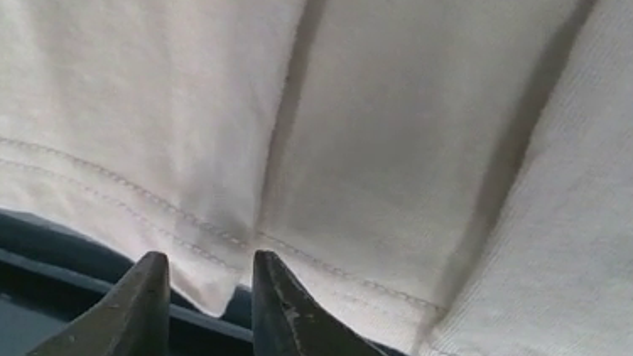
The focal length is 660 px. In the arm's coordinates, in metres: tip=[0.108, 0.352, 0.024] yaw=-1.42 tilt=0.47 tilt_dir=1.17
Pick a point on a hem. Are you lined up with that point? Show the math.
Hem: at (213, 297)
Going straight down, the gripper lands at: (223, 241)
Offset right in the picture ≈ -0.002 m
Offset up in the picture ≈ -0.019 m
Picture right, in the arm's axes = (cos(yaw), sin(yaw)) = (cos(-1.42), sin(-1.42)) = (0.150, -0.989)
Picture up, in the arm's axes = (-sin(yaw), cos(yaw)) = (0.989, 0.150)
Move = offset right × picture right + offset up × picture up = -0.002 × (0.150, -0.989) + (-0.019) × (0.989, 0.150) = (-0.019, -0.001) m
Goal = tip + move = (0.108, 0.352) + (-0.019, -0.001) = (0.089, 0.351) m
Distance to move = √((-0.019)² + (-0.001)²) = 0.019 m
Lined up (within 0.02 m)? 0.019 < 0.02, so yes
